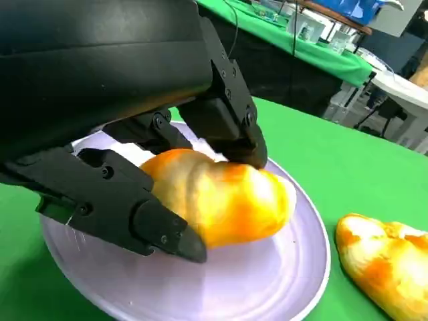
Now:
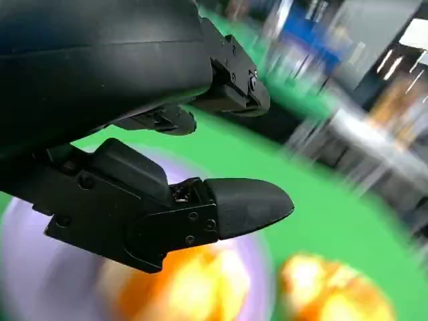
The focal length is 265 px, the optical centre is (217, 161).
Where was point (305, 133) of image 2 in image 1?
[345, 98]
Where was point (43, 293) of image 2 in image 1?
[89, 249]
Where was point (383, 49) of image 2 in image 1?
out of view
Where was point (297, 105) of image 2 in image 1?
[333, 67]
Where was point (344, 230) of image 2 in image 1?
[405, 186]
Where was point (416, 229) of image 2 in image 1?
out of view
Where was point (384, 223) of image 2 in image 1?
out of view
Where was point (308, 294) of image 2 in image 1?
[376, 245]
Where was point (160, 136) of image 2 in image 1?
hidden
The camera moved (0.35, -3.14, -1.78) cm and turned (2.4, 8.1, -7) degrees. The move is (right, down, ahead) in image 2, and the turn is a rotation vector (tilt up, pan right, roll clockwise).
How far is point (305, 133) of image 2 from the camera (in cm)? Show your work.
In image 1: (345, 98)
Lens distortion: small
Without the rotation = (345, 98) rotated by (-2.4, -8.1, 7) degrees = (306, 126)
Parallax in y = 126 - 133 = -7 px, too small to triangulate
Depth by eye ≈ 93.5 cm
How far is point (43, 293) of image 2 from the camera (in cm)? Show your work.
In image 1: (89, 249)
Lens distortion: small
Without the rotation = (89, 249) rotated by (-2.4, -8.1, 7) degrees = (25, 249)
Parallax in y = 249 - 293 = -44 px
Pixels from centre = 249 - 161 = 88 px
Depth = (focal length * move down - pixels from centre * move ahead) / parallax = (265 * (-3.14) - 88 * (-1.78)) / (-44) = (-832.1 - (-156.64)) / (-44) = -675.46 / (-44) = 15.4 cm
